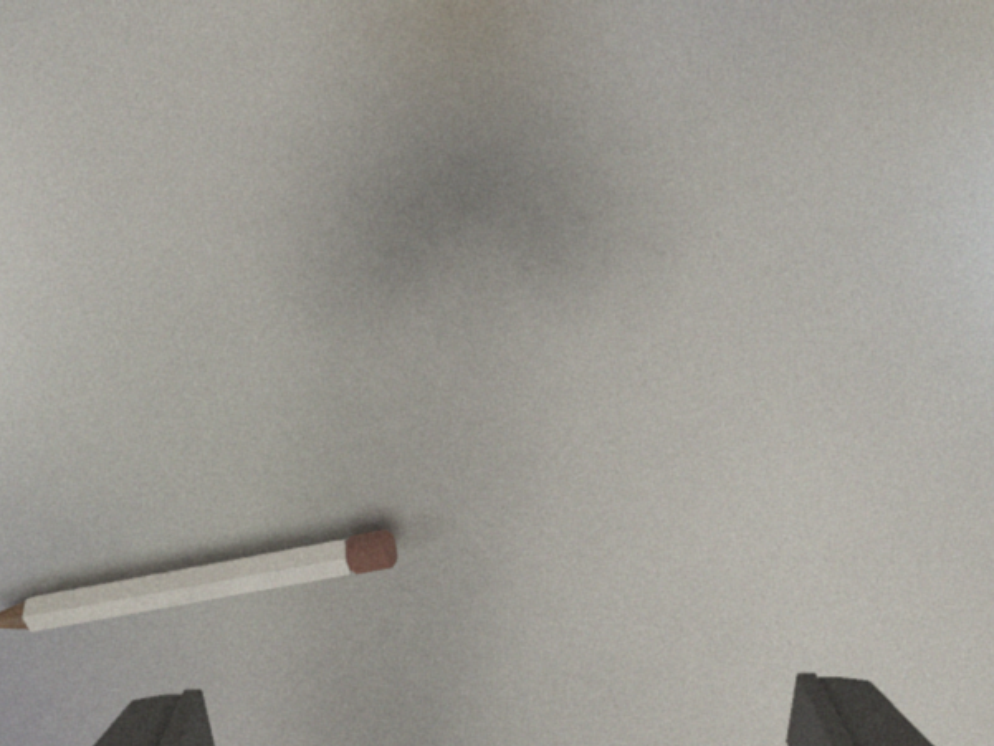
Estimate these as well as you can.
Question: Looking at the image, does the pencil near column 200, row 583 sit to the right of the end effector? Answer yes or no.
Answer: No.

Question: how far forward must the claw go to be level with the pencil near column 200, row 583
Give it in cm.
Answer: 6.8 cm.

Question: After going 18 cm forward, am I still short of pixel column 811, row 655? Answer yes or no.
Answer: No.

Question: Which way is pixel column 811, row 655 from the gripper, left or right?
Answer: Right.

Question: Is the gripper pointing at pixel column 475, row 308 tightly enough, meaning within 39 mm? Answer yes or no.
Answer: Yes.

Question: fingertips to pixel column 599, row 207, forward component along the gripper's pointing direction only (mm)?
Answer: 74 mm.

